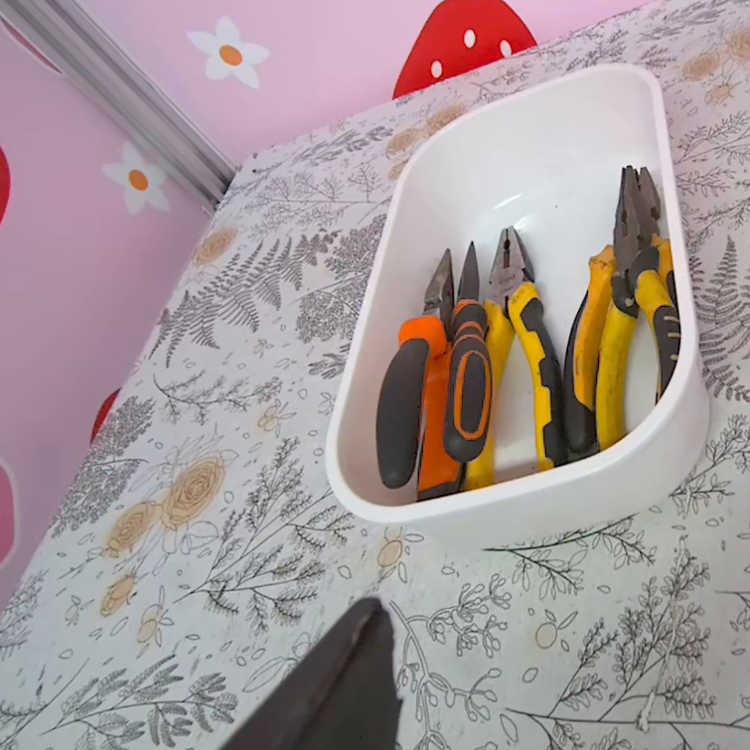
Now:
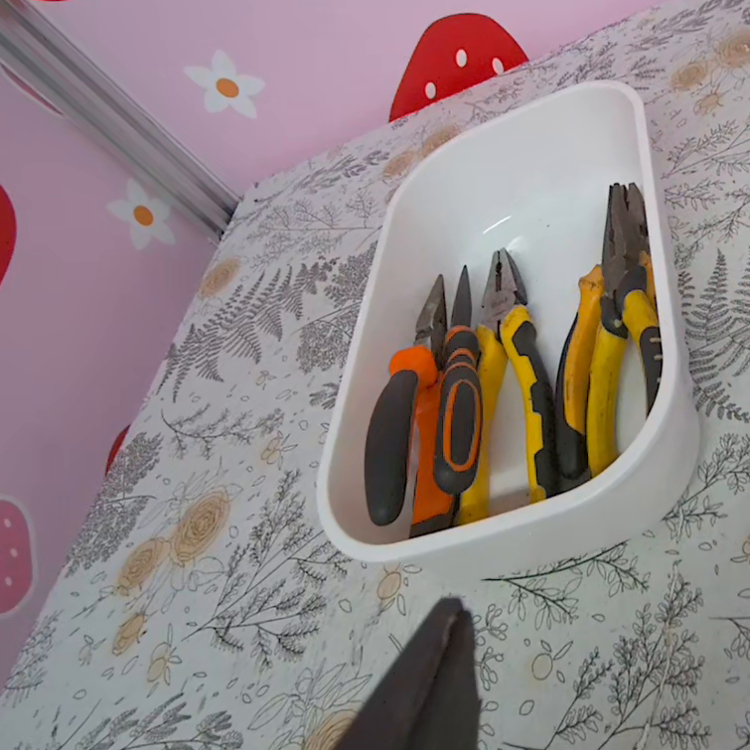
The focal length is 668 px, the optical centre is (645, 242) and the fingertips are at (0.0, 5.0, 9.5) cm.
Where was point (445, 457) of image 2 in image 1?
[456, 425]
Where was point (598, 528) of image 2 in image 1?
[604, 502]
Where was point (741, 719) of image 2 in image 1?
[746, 690]
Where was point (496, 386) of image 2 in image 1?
[503, 360]
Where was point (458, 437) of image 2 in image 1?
[468, 406]
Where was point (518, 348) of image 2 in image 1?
[526, 323]
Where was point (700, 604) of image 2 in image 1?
[707, 578]
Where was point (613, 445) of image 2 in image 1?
[622, 421]
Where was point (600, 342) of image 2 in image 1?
[610, 320]
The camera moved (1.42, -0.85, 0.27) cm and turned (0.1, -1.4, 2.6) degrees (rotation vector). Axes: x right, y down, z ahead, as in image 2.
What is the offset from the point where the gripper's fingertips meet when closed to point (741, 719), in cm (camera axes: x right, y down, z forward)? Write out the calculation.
In image 1: (746, 690)
Lens distortion: small
Without the rotation = (746, 690) rotated by (-0.1, 1.4, -2.6) degrees = (783, 688)
Disparity in x = 783 − 741 = 42 px
Pixels from centre = 783 − 645 = 138 px
Depth = (focal length × move right − pixels from centre × move ahead) / disparity = (668 × 1.42 − 138 × 0.27) / 42 = (948.56 − 37.26) / 42 = 911.3 / 42 = 21.7 cm
Right of the camera ≈ 3.2 cm
Down from the camera ≈ 14.5 cm
From the fingertips = (right, down, depth) − fingertips = (3.2, 14.5, 21.7) − (0.0, 5.0, 9.5) = (3.2, 9.5, 12.2) cm
Would closing now pinch that exact spot? no
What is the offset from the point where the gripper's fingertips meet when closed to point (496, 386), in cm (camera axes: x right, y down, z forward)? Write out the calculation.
In image 1: (503, 360)
Lens distortion: small
Without the rotation = (503, 360) rotated by (-0.1, 1.4, -2.6) degrees = (525, 367)
Disparity in x = 525 − 496 = 29 px
Pixels from centre = 525 − 645 = -120 px
Depth = (focal length × move right − pixels from centre × move ahead) / disparity = (668 × 1.42 − (-120) × 0.27) / 29 = (948.56 − (-32.4)) / 29 = 980.96 / 29 = 33.8 cm
Right of the camera ≈ -7.5 cm
Down from the camera ≈ 6.8 cm
From the fingertips = (right, down, depth) − fingertips = (-7.5, 6.8, 33.8) − (0.0, 5.0, 9.5) = (-7.5, 1.8, 24.3) cm
Would closing now pinch that exact spot? no
